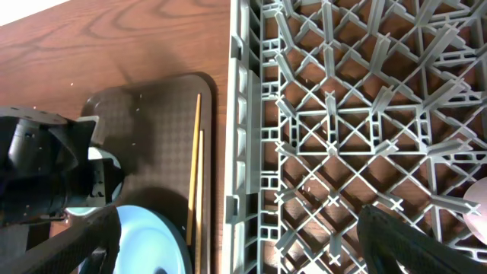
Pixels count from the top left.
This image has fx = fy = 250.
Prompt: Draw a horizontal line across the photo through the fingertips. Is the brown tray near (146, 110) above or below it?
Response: Above.

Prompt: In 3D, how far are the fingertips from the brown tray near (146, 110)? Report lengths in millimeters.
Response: 404 mm.

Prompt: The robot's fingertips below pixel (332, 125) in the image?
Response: Yes.

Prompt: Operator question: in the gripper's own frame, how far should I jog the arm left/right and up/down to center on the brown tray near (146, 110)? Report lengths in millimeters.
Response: Left by 176 mm, down by 74 mm.

